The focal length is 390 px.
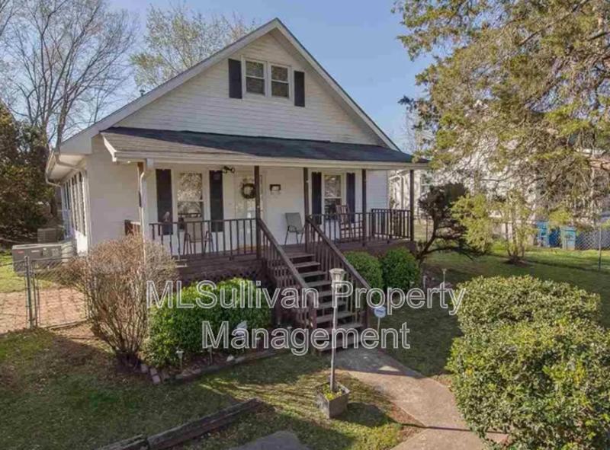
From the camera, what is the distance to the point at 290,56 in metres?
11.5

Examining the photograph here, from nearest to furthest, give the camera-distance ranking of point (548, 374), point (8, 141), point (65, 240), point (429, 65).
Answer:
point (548, 374), point (429, 65), point (65, 240), point (8, 141)

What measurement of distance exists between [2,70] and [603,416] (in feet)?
116

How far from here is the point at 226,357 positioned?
636cm

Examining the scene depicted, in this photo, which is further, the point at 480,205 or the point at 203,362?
the point at 480,205

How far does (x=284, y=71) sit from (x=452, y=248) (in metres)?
7.59

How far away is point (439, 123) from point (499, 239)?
3206 mm

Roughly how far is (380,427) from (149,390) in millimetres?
3135

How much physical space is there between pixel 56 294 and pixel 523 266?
15.1 metres

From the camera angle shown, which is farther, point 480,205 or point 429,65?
point 429,65

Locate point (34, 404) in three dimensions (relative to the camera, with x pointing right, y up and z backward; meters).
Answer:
(-3.47, -2.31, -4.99)

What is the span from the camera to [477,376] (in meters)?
3.65

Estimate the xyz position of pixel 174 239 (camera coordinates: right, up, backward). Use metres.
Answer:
(-3.21, -0.36, -9.54)

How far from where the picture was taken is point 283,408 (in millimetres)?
4918

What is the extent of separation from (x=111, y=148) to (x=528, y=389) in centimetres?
751

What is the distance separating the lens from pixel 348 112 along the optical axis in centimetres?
1286

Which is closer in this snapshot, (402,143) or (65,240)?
(65,240)

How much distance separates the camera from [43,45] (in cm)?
2748

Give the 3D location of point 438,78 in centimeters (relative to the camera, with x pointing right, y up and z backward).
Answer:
(336, 370, -980)

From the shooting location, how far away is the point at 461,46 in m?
9.23

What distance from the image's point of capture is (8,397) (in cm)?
516

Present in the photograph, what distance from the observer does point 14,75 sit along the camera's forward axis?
89.8ft

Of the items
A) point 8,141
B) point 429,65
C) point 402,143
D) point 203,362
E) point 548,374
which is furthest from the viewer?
point 402,143
